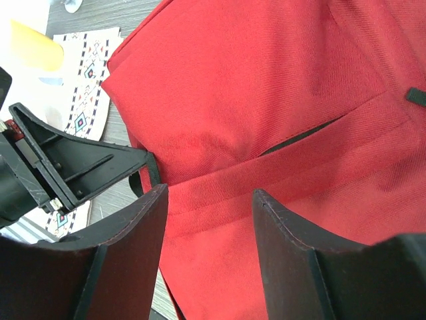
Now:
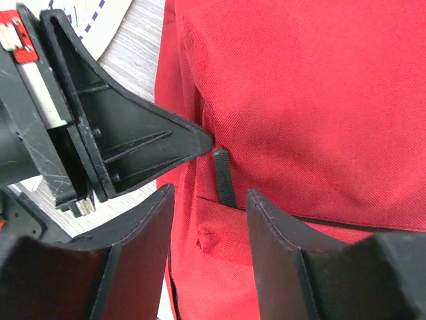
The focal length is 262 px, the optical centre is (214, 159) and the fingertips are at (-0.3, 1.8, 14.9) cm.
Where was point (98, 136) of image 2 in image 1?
[59, 167]
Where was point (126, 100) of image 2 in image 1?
[73, 141]
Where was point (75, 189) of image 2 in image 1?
[49, 196]
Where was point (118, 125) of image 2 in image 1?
[73, 159]
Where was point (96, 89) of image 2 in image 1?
[51, 138]
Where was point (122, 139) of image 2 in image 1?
[79, 168]
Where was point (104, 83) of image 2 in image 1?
[54, 134]
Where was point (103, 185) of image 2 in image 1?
[67, 195]
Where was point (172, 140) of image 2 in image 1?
[116, 160]
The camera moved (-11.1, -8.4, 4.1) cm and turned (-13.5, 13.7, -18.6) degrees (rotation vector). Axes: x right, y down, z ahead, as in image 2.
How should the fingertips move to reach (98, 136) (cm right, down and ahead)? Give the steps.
Same point in image 1: (59, 167)
Lens distortion: small
Without the rotation = (59, 167) rotated by (13.5, -13.7, 18.6) degrees = (-33, 25)
Shift in x = -33 - 98 = -131 px
Pixels from centre = -33 - 214 = -247 px
Depth = (focal length * move right - pixels from centre * move ahead) / shift = (262 * (-11.1) - (-247) * 4.1) / (-131) = (-2908.2 - (-1012.7)) / (-131) = -1895.5 / (-131) = 14.5 cm
Right of the camera = (x - centre x) * depth / focal length = (98 - 214) * 14.5 / 262 = -6.4 cm
Down from the camera = (y - centre y) * depth / focal length = (136 - 159) * 14.5 / 262 = -1.3 cm
From the fingertips = (right, down, depth) - fingertips = (-6.4, -1.3, 14.5) - (-0.3, 1.8, 14.9) = (-6.1, -3.1, -0.4) cm
Between the fingers? no
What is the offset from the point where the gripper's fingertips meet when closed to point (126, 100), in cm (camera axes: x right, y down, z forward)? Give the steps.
Same point in image 1: (73, 141)
Lens distortion: small
Without the rotation = (73, 141) rotated by (13.5, -13.7, 18.6) degrees = (-7, -1)
Shift in x = -7 - 126 = -133 px
Pixels from centre = -7 - 214 = -221 px
Depth = (focal length * move right - pixels from centre * move ahead) / shift = (262 * (-11.1) - (-221) * 4.1) / (-133) = (-2908.2 - (-906.1)) / (-133) = -2002.1 / (-133) = 15.1 cm
Right of the camera = (x - centre x) * depth / focal length = (126 - 214) * 15.1 / 262 = -5.1 cm
Down from the camera = (y - centre y) * depth / focal length = (100 - 159) * 15.1 / 262 = -3.4 cm
From the fingertips = (right, down, depth) - fingertips = (-5.1, -3.4, 15.1) - (-0.3, 1.8, 14.9) = (-4.8, -5.2, 0.2) cm
Between the fingers? no
